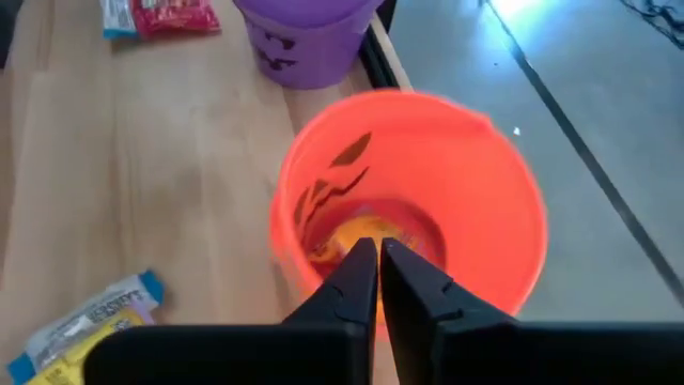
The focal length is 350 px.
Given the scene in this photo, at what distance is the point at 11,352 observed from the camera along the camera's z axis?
0.718 ft

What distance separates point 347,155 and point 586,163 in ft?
5.534

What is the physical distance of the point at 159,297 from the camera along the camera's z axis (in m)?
0.233

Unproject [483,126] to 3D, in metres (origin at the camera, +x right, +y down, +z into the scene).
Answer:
(0.084, -0.041, 0.217)

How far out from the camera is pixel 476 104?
1.626m

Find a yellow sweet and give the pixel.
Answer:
[363, 231]

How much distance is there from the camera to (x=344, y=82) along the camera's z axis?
374 millimetres

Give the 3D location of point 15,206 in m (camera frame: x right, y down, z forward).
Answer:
(-0.252, 0.011, 0.260)

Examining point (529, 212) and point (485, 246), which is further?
point (485, 246)

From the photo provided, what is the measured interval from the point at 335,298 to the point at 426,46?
6.279 ft

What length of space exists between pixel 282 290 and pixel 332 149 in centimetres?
11.5

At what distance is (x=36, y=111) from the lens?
0.984 feet

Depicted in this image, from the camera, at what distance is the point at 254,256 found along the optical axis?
272 millimetres

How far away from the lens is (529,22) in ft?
6.568

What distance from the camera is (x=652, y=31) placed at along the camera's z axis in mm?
2143

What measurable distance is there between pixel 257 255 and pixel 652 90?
7.959 ft

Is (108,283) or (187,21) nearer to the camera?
(108,283)

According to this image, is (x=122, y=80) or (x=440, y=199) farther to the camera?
(x=122, y=80)
